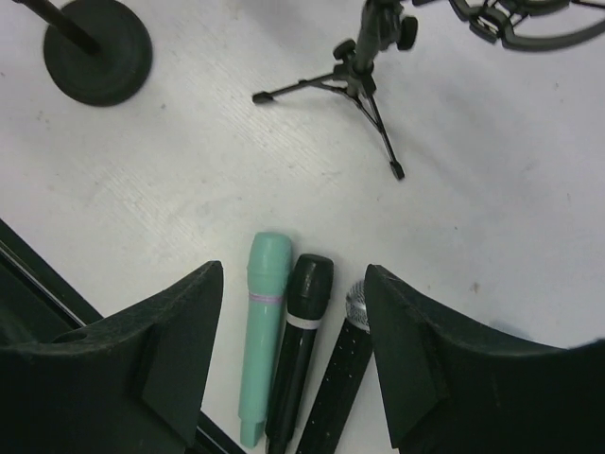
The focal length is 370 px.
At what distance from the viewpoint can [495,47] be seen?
1.296 ft

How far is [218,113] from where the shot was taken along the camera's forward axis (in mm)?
407

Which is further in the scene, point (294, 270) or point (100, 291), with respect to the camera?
point (100, 291)

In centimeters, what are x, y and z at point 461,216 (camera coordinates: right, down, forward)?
(17.6, -1.0, 40.5)

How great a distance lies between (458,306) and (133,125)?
411 mm

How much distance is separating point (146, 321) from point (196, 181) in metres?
0.343

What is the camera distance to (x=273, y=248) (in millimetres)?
378

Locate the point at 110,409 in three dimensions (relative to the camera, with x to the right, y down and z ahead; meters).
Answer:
(-0.032, 0.031, 0.063)

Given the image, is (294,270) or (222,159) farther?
(222,159)

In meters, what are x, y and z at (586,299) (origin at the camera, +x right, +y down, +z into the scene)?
(0.315, 0.081, 0.405)

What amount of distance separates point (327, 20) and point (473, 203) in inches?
9.99

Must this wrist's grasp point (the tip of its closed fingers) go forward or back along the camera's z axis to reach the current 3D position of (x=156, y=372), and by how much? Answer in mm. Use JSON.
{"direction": "back", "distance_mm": 68}

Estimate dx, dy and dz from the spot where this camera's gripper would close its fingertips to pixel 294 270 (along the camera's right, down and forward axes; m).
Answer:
(-0.003, 0.027, 0.231)

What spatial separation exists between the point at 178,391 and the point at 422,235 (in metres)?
0.353

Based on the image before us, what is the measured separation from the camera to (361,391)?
0.417 metres

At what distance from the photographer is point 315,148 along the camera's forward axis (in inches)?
15.97

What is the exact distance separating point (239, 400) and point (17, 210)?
1.082 ft

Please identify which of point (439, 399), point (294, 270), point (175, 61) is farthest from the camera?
point (175, 61)

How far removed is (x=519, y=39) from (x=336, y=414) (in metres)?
0.359

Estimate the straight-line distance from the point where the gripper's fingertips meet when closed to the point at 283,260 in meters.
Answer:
0.226

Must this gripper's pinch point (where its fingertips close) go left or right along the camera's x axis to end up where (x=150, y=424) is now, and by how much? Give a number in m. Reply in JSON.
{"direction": "left", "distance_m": 0.029}

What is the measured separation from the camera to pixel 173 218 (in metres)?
0.414

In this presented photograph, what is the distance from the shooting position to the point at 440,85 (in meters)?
0.399

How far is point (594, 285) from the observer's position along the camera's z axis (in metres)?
0.404

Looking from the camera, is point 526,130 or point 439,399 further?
point 526,130

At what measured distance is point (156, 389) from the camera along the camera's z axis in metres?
0.082

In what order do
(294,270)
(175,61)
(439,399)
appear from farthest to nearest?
(175,61) → (294,270) → (439,399)
